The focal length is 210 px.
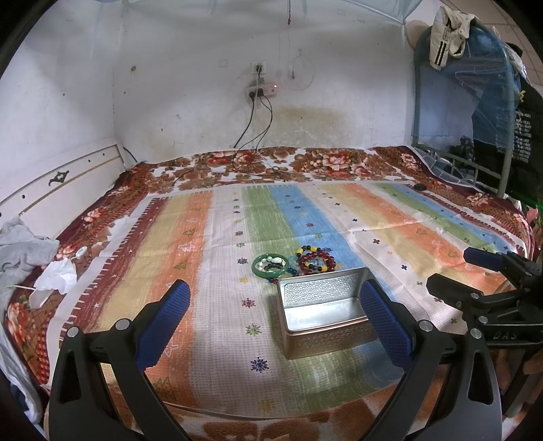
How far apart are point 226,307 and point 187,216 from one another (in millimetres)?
389

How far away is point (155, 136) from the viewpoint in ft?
3.58

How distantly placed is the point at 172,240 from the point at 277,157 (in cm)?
83.6

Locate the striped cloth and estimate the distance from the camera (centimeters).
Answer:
(210,271), 39.3 centimeters

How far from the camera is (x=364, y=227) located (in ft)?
1.80

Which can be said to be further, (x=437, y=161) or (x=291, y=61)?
(x=437, y=161)

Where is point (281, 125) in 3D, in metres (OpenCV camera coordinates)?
(0.040, -0.613, 1.190)

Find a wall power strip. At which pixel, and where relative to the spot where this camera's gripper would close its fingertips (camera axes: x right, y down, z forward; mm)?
[260,91], offset (-83, -796, 890)

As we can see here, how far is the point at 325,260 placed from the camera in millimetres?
428

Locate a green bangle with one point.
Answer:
(270,266)

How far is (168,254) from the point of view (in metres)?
0.44

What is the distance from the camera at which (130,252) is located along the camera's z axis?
1.433ft

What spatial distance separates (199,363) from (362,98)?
1.56m

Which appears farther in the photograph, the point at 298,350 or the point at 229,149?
the point at 229,149

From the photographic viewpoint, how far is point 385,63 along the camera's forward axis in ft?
3.31

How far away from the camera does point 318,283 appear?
0.971ft

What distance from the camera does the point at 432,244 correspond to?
0.46 metres

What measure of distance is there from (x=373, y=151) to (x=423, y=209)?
67.0cm

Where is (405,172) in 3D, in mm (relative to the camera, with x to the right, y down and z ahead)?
(825, -329, 1110)

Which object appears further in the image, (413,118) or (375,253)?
(413,118)
